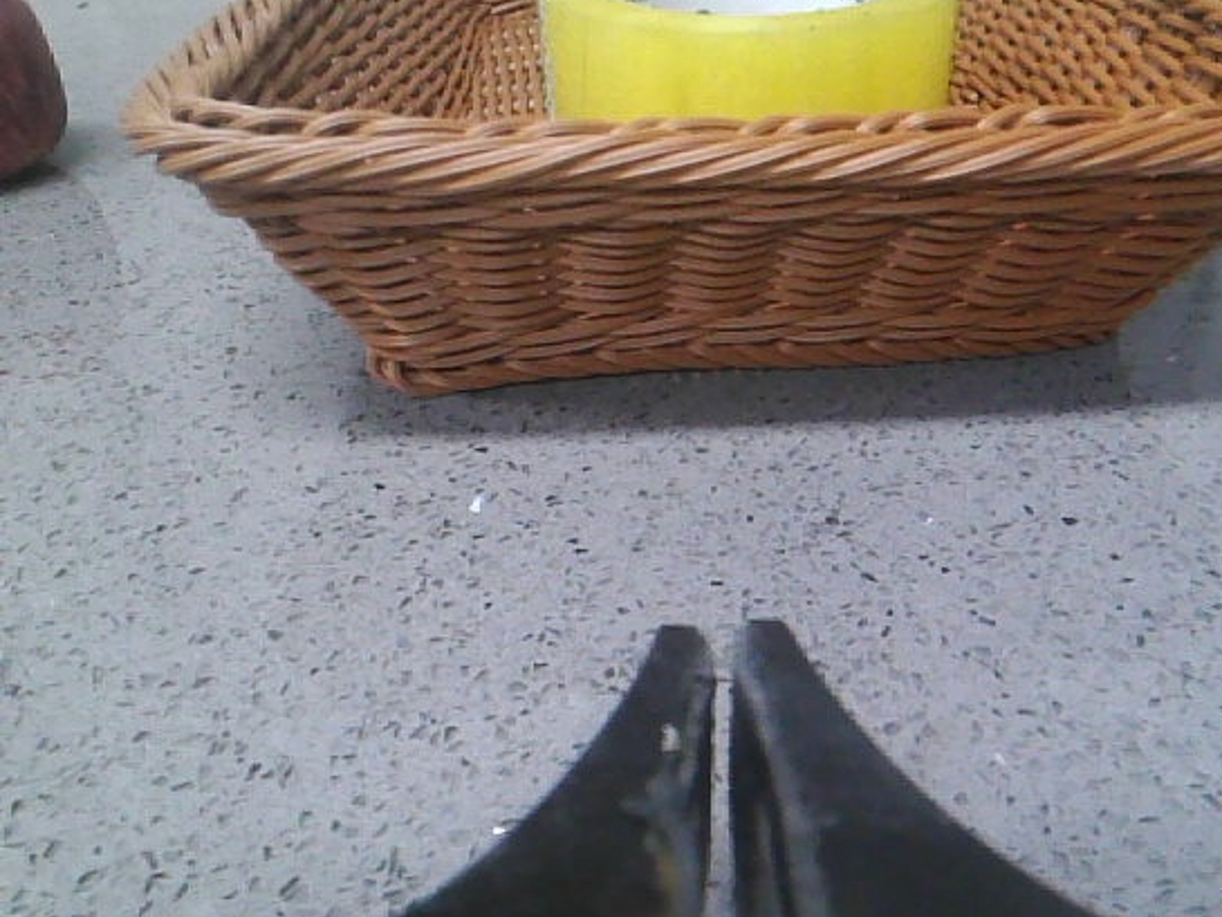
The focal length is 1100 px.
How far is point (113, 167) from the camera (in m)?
0.359
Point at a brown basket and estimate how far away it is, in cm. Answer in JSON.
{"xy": [720, 218], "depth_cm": 20.5}
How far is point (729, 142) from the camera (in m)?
0.189
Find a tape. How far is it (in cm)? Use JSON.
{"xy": [750, 32], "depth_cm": 24.8}
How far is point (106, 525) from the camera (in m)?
0.210
